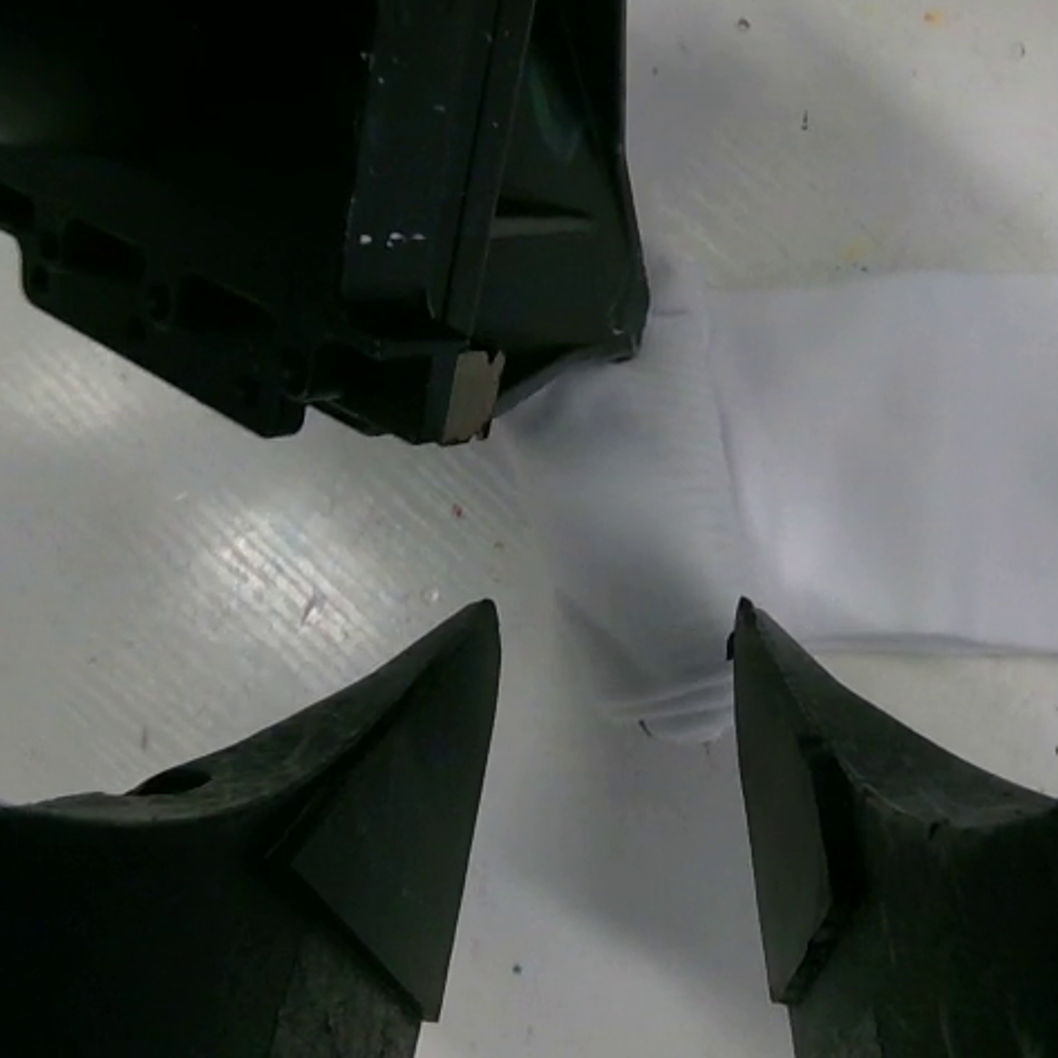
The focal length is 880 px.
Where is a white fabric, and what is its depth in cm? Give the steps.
Location: (931, 459)
Edges: (873, 277), (943, 652)
Size in the image = √((943 − 873)² + (652 − 277)²) = 381 px
Physical size ≈ 8.4 cm
Distance = focal length × physical size ÷ size in the image = 880 × 8.4 ÷ 381 = 19.4 cm
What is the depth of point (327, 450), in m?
0.189
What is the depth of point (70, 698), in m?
0.185
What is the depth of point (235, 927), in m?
0.057
